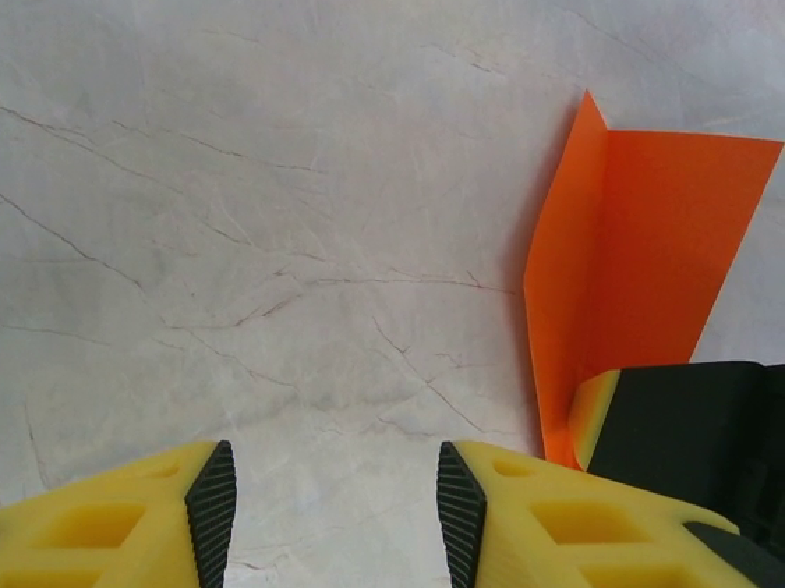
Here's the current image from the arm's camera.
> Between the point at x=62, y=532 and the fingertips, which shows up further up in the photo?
The fingertips.
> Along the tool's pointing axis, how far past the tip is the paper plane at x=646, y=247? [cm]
About 13.0 centimetres.
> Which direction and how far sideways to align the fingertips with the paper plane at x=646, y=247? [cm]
Right: 12.6 centimetres.
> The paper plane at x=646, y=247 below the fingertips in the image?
No.
